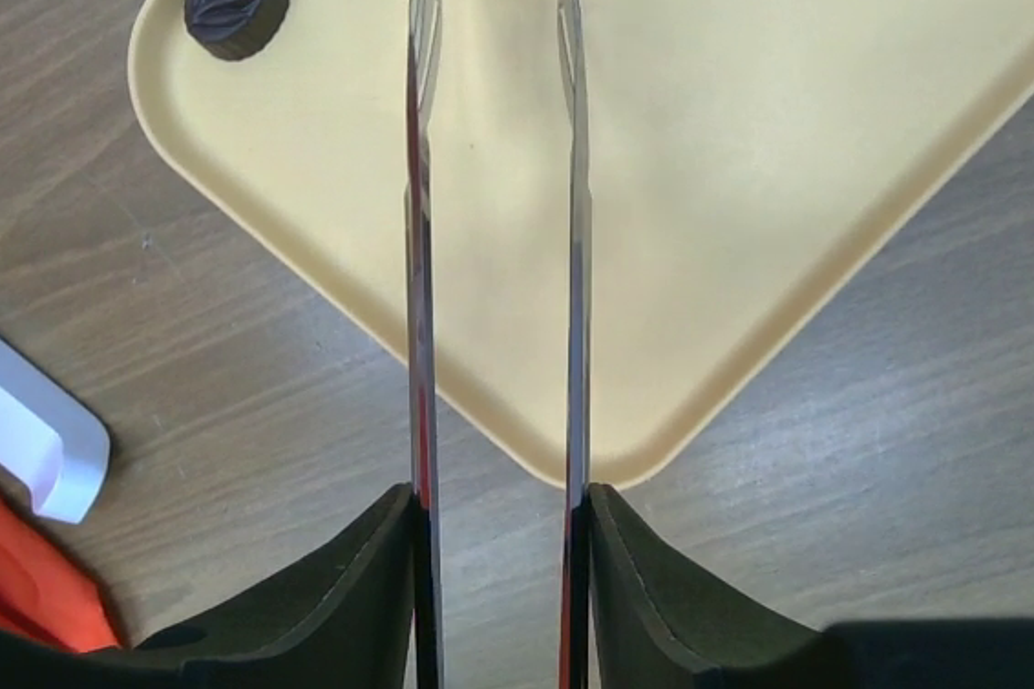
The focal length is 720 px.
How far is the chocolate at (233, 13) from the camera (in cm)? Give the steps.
Physical size ~ 3.0 cm
Opposite edges: (185, 13), (285, 13)
Apparent size = 285 - 185 = 100 px
Distance from the camera = focal length * physical size / apparent size = 720 * 3.0 / 100 = 21.6 cm
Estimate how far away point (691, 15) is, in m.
0.213
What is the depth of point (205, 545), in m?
0.284
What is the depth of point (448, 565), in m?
0.272
